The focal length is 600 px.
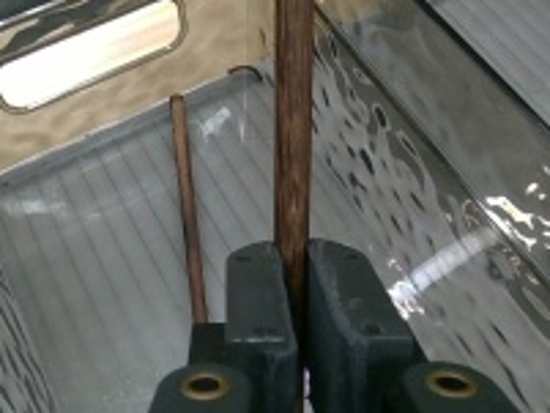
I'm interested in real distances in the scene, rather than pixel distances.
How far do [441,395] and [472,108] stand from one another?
0.174 m

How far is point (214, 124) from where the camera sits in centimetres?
28.6

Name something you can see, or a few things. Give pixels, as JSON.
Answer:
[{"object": "clear bins", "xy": [428, 168]}]

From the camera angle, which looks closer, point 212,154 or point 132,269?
point 132,269

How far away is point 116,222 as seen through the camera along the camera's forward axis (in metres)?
0.259

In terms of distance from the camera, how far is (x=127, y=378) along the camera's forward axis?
0.225 m

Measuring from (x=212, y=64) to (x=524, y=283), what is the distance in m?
0.178

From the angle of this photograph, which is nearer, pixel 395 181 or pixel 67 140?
pixel 395 181

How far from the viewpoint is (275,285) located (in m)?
0.088

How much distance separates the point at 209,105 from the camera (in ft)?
0.956

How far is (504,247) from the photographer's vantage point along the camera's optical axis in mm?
181

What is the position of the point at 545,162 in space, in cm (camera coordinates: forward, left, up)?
(20.2, -8.9, 1.4)

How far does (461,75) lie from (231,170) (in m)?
0.106

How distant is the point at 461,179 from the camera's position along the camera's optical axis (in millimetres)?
188

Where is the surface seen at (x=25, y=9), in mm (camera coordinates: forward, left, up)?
(1305, 547, 432)

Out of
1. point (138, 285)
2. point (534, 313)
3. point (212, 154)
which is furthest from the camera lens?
point (212, 154)

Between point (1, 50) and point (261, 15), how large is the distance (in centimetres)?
10.9

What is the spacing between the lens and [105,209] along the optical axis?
0.862 ft
